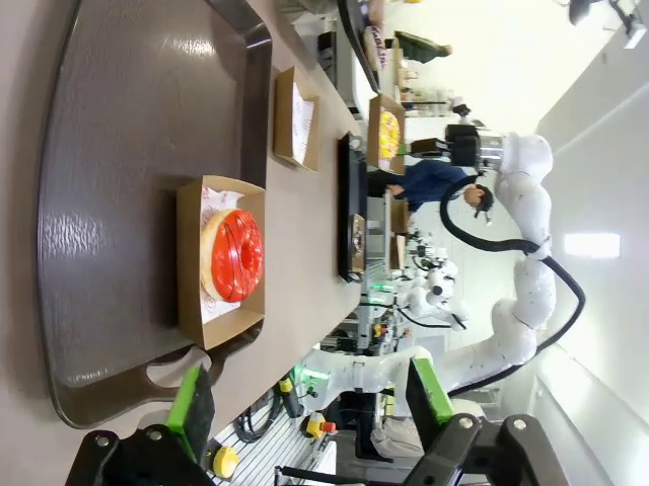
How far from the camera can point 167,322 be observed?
29.1 cm

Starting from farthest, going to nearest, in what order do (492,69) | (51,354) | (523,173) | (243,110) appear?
1. (492,69)
2. (523,173)
3. (243,110)
4. (51,354)

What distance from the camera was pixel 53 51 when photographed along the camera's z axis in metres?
0.158

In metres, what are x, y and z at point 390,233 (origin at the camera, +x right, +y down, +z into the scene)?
(0.477, -0.102, 2.600)

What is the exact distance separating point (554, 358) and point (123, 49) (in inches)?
168.28

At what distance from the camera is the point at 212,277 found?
1.033ft

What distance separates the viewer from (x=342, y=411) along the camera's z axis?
109.02 inches

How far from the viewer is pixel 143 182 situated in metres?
0.260

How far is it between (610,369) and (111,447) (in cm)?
322.2

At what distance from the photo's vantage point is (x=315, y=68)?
2.298ft

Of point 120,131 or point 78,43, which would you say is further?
point 120,131

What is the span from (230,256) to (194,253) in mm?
54

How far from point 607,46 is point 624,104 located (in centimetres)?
47.4

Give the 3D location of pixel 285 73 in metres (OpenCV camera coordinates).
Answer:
(-0.057, -0.256, 0.496)

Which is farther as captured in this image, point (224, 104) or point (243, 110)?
point (243, 110)

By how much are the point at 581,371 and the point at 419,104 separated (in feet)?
11.149

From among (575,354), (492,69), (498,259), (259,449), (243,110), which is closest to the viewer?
(243,110)

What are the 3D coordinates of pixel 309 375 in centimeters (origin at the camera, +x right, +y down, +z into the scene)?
(-4.3, 37.8, 104.3)

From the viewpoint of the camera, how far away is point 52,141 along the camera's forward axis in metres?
0.174

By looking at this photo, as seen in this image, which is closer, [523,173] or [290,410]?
[523,173]

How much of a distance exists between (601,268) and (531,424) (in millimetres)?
3253

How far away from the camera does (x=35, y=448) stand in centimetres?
15.0

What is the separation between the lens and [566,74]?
3.149 metres
